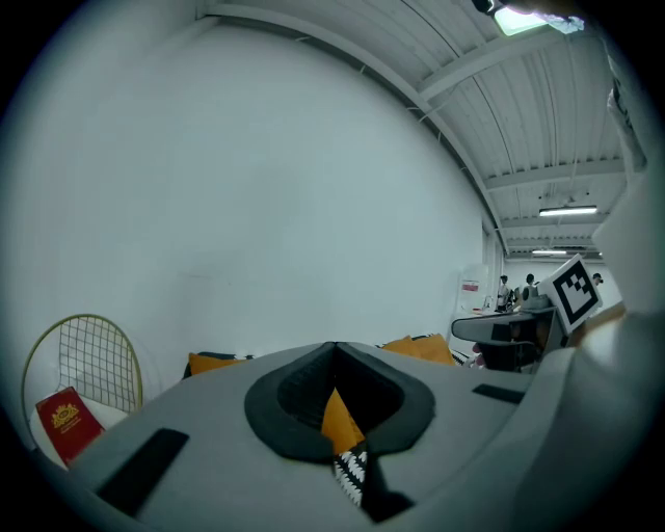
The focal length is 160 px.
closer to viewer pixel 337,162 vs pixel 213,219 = pixel 213,219
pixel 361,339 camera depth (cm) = 78.8
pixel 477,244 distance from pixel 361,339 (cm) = 233.6
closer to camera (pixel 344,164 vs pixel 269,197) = pixel 269,197
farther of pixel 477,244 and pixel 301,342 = pixel 477,244
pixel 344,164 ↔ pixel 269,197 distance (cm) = 43.7
